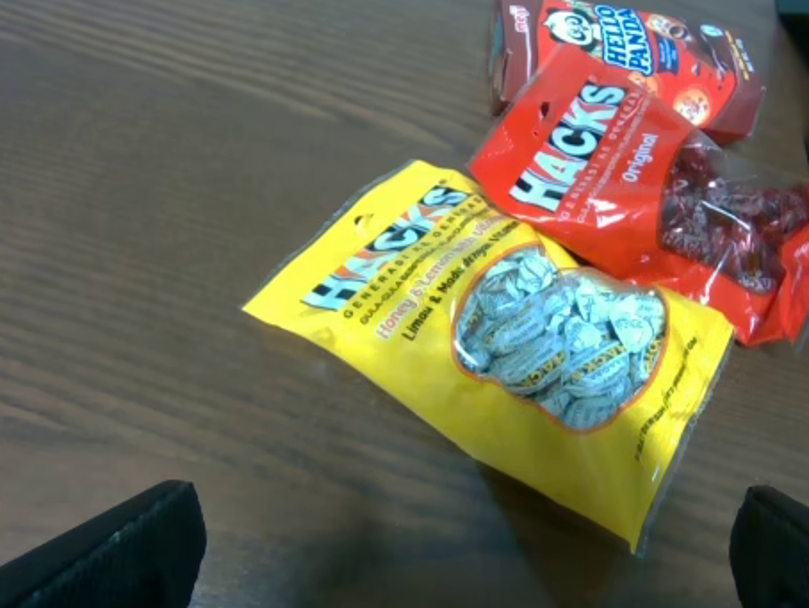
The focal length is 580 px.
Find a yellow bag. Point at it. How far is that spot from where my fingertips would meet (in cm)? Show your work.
Where the fingertips would meet: pixel (458, 514), depth ≈ 9.5 cm
Yellow bag: pixel (553, 362), depth ≈ 18.9 cm
Forward = object depth − fingertip depth = 18.9 − 9.5 = 9.4 cm
Right of the fingertips ≈ 3.0 cm
Down from the fingertips ≈ -1.6 cm
Distance = √(forward² + right² + down²) = √(9.4² + 3.0² + (-1.6)²) = 10.0 cm
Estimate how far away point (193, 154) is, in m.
0.27
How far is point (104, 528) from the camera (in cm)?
7.4
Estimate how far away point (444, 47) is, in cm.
34.6
